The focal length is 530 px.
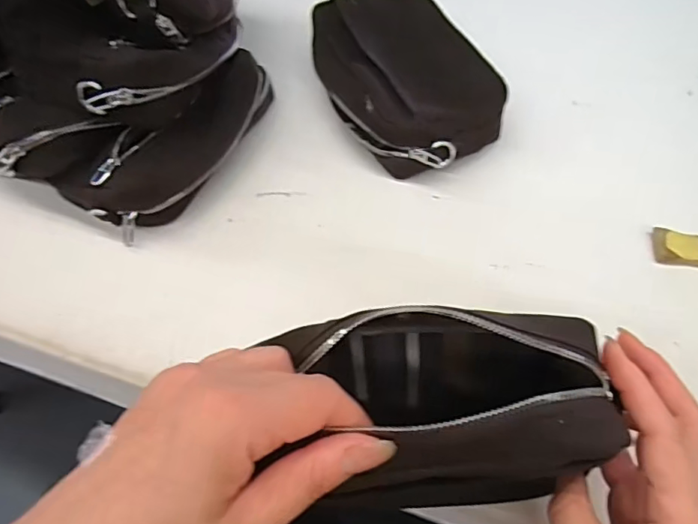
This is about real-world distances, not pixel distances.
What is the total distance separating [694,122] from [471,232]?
10.01 inches

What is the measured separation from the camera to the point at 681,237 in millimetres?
400

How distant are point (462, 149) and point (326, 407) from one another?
30.9cm

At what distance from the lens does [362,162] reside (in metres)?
0.472

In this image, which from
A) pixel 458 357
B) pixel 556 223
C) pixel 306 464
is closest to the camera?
pixel 306 464

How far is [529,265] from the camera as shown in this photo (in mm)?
402

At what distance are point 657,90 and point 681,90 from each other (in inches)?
0.94

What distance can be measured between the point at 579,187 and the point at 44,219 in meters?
0.452

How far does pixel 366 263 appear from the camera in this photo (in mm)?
400

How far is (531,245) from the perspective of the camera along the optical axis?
1.366ft

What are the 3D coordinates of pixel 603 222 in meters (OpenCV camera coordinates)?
(0.213, -0.033, 0.425)

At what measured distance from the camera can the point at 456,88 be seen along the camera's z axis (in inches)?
17.37

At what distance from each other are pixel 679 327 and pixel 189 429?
353mm

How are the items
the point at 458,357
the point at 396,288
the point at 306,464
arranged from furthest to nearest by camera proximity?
1. the point at 396,288
2. the point at 458,357
3. the point at 306,464

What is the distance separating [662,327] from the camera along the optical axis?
14.48 inches

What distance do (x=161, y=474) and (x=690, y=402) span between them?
23.4cm

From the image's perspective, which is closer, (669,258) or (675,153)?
(669,258)

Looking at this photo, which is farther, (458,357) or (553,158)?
(553,158)

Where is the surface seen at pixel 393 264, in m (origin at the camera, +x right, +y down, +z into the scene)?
(0.035, 0.002, 0.398)

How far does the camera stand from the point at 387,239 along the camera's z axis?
0.418 metres

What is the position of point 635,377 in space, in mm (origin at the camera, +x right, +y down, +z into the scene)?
(131, 53, 228)

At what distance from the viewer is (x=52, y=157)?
0.422 meters
